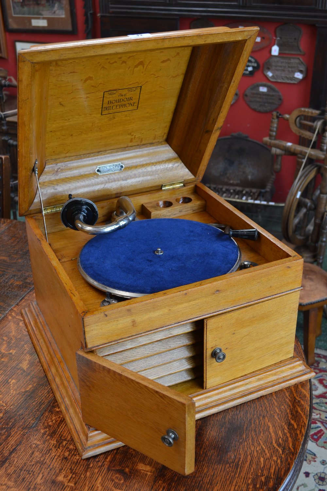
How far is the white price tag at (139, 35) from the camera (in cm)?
122.6
